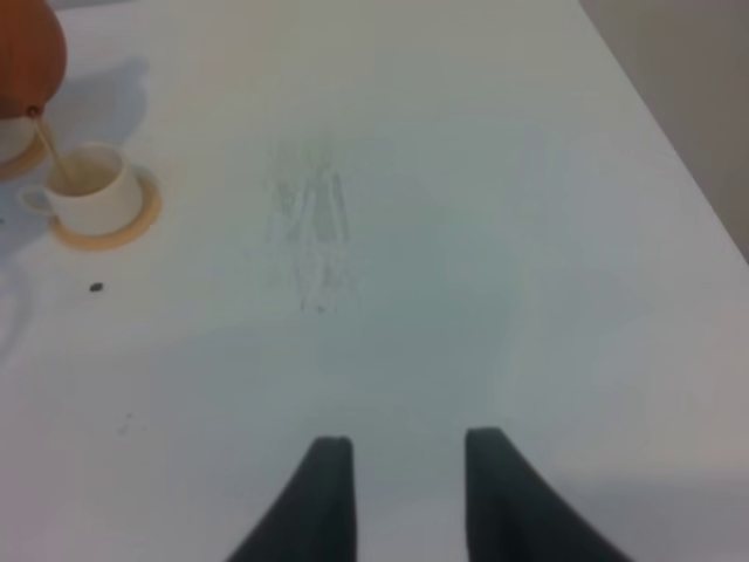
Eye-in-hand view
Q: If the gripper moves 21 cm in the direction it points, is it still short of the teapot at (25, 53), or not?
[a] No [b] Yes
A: [b]
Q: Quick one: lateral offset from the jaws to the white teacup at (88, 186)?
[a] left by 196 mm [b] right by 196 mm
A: [a]
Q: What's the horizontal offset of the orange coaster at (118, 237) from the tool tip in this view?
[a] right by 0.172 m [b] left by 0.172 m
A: [b]
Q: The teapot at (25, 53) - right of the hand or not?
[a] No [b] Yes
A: [a]
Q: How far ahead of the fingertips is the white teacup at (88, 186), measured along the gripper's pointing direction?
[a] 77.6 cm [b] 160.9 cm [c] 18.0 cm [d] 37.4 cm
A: [d]
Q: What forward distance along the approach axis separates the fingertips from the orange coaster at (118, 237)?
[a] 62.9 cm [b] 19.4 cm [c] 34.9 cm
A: [c]
